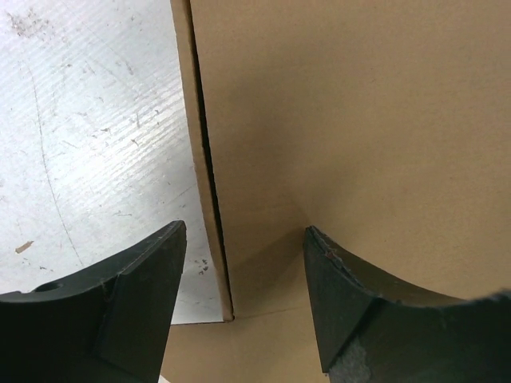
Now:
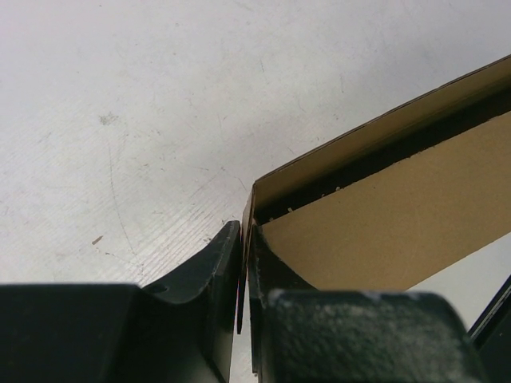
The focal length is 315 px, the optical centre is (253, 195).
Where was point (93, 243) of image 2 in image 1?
[17, 251]
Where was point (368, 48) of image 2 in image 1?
out of view
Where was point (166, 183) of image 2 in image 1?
[140, 166]
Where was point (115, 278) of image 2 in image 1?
hidden
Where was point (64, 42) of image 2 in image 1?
out of view
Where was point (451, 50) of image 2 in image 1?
out of view
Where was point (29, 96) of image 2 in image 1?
out of view
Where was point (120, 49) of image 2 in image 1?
out of view
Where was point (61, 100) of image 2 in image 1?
out of view
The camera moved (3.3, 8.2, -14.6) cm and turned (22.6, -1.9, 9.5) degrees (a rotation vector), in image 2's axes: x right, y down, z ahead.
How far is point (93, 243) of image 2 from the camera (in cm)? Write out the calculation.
Same point in image 1: (17, 251)
Lens distortion: small
With the camera's turn undone = (17, 251) rotated by (-22.6, 1.9, -9.5) degrees = (14, 441)
Shift in y = 441 - 243 = 198 px
Pixels from centre = 441 - 195 = 246 px
Depth = (focal length × move down - pixels from centre × move ahead) / shift = (315 × 8.2 - 246 × (-14.6)) / 198 = (2583 - (-3591.6)) / 198 = 6174.6 / 198 = 31.2 cm
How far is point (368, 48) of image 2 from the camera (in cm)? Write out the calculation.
Same point in image 1: out of view, so can't triangulate
Depth ≈ 39.5 cm
